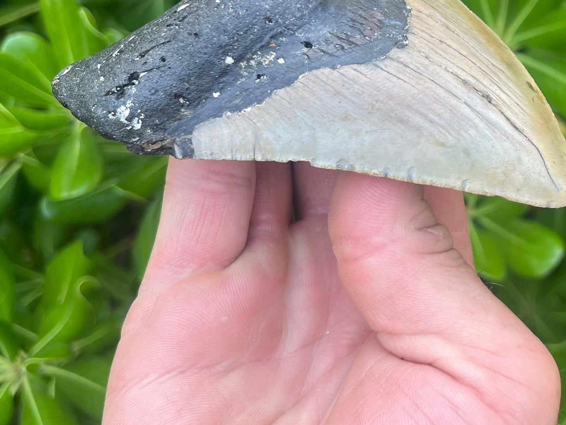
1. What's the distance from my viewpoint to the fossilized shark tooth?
21.5 centimeters
